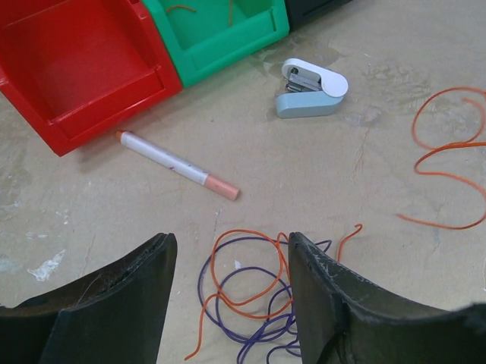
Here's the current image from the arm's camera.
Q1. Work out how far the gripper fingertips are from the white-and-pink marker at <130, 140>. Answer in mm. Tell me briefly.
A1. roughly 186 mm

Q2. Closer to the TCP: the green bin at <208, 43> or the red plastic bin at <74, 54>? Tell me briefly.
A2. That would be the green bin.

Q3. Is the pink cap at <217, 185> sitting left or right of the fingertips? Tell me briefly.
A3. Pretty sure it's left.

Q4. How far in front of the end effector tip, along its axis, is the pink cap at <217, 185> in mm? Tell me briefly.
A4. Around 113 mm forward.

